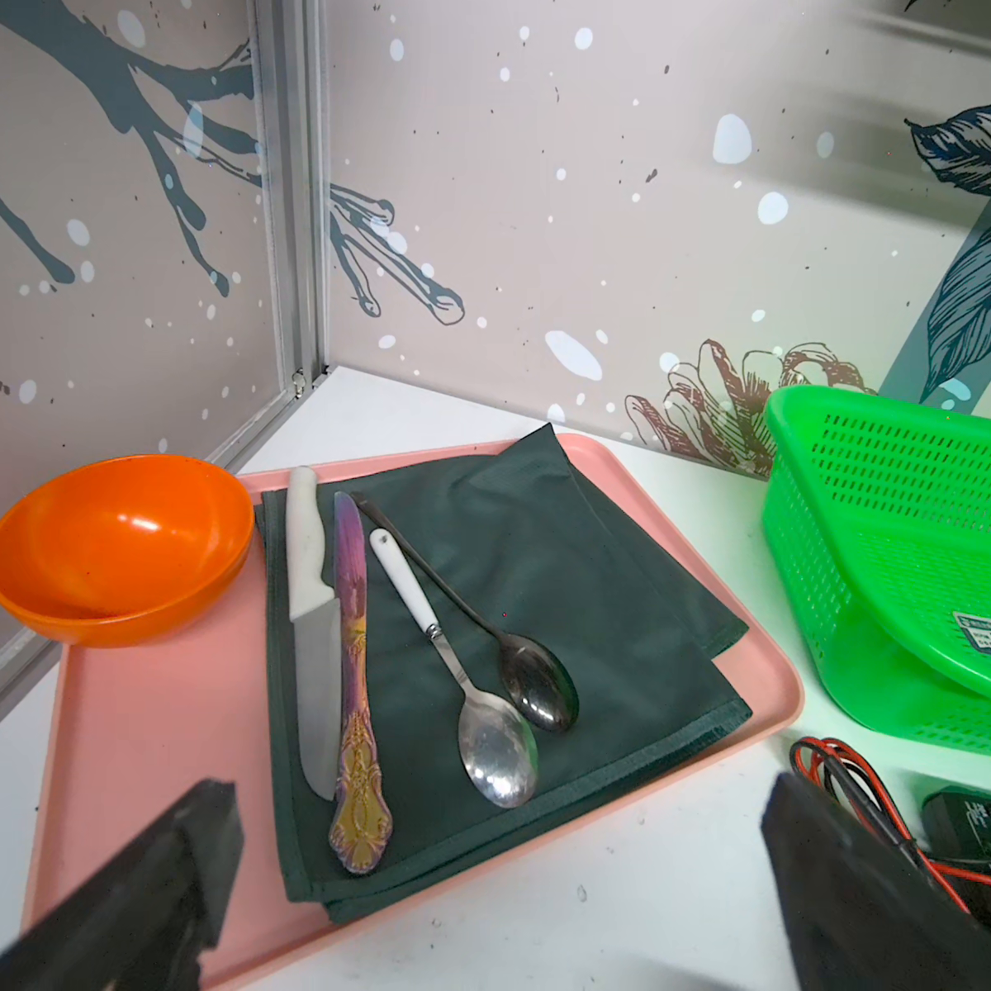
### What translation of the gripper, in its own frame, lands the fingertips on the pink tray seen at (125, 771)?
Left by 16.7 centimetres, down by 12.8 centimetres, forward by 10.2 centimetres.

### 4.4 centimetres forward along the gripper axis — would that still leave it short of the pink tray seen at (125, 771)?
Yep.

